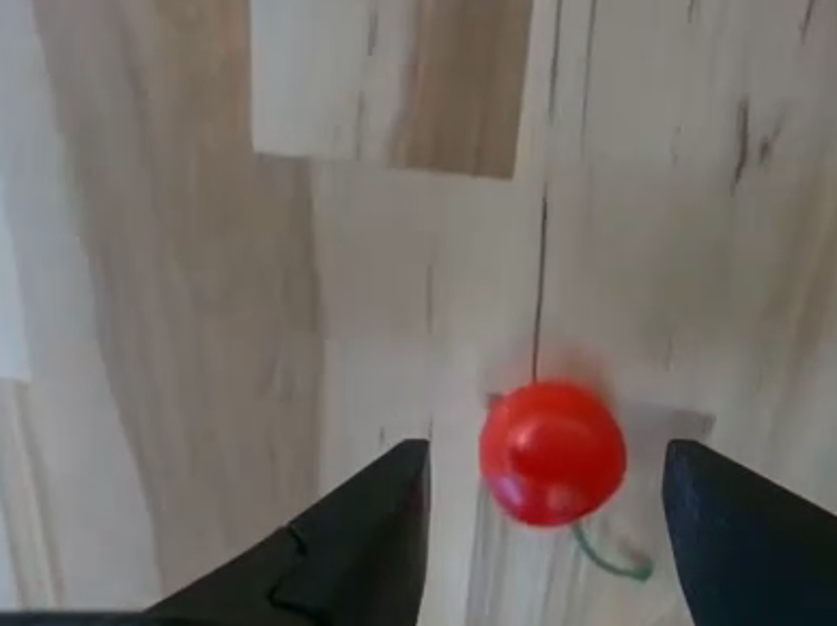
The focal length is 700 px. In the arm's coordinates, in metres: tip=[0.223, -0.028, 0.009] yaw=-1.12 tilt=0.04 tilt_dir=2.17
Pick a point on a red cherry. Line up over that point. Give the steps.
Red cherry: at (551, 448)
Going straight down, the gripper lands at: (559, 444)
Error right in the image ≈ -0.002 m
Error up in the image ≈ -0.001 m
Image right, in the arm's axes = (cos(yaw), sin(yaw)) = (cos(-1.12), sin(-1.12)) = (0.436, -0.900)
Image up, in the arm's axes = (-sin(yaw), cos(yaw)) = (0.900, 0.436)
Move = error right × image right + error up × image up = -0.002 × (0.436, -0.900) + (-0.001) × (0.900, 0.436) = (-0.002, 0.001) m
New position = tip + move = (0.223, -0.028) + (-0.002, 0.001) = (0.221, -0.027) m
Length of the move = √((-0.002)² + 0.001²) = 0.002 m
Lined up before moving (within 0.02 m)? 0.002 < 0.02, so yes
